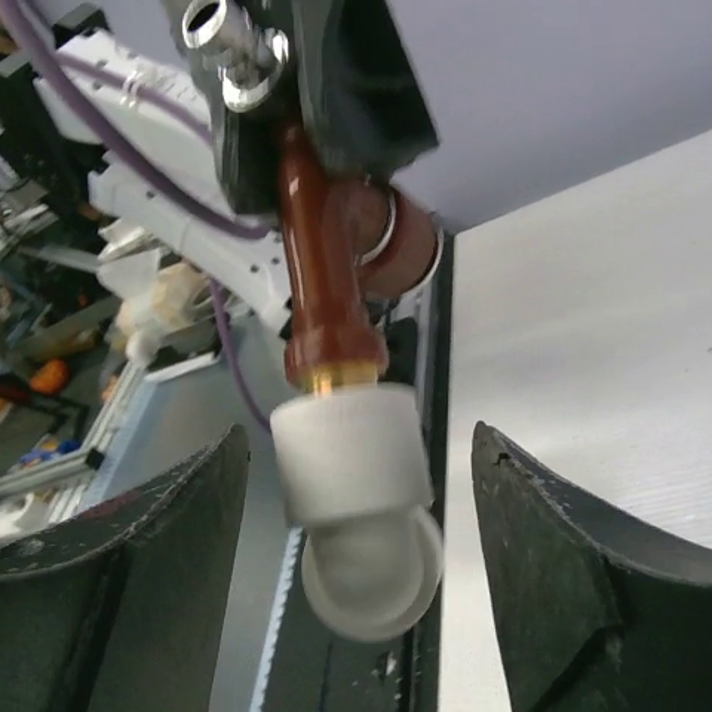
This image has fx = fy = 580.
What length does the white elbow fitting @ (352,456) have?
(A) 1.4 centimetres
(B) 2.9 centimetres
(C) 0.7 centimetres
(D) 5.9 centimetres
=> D
How far should the jaws open to grab the white elbow fitting @ (352,456)?
(A) 6.8 centimetres
(B) 14.8 centimetres
(C) 3.1 centimetres
=> C
